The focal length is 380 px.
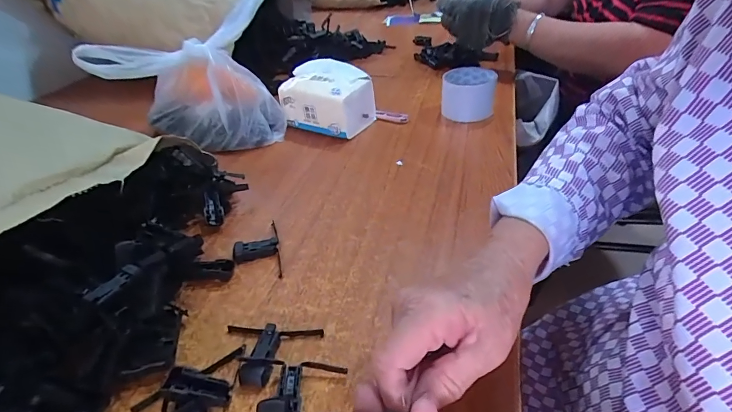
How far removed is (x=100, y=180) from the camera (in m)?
0.360

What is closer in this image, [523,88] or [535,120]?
[535,120]

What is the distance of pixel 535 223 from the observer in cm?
27.9

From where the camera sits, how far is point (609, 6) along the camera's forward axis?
2.211 feet

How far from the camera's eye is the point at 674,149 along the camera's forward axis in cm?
22.2

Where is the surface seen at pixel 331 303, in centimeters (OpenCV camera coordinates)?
(-3.2, 9.0, 35.3)

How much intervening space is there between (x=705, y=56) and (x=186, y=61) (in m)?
0.600

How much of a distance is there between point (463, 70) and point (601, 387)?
50.2cm

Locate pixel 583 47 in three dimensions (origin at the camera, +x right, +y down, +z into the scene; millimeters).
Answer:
(362, -265, 632)

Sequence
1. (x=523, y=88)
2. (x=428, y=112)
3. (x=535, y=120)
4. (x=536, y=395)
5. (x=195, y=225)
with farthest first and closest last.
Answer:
(x=523, y=88)
(x=535, y=120)
(x=428, y=112)
(x=195, y=225)
(x=536, y=395)

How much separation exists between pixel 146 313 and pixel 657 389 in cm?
38.1

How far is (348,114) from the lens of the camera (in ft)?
1.905

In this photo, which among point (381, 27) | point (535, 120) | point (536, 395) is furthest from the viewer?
point (381, 27)

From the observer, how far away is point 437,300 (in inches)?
8.73

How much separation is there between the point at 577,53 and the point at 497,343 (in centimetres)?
60.9

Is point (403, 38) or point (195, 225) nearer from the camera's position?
point (195, 225)

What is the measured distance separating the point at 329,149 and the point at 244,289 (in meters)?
0.266

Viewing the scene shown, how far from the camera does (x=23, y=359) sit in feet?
0.915

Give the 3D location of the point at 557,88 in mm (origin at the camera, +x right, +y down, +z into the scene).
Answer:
(409, -250, 810)

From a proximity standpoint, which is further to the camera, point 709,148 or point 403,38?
point 403,38

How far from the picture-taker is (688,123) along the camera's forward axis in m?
0.220

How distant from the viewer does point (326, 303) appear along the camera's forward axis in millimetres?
353

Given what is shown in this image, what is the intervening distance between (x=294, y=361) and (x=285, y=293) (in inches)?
2.87
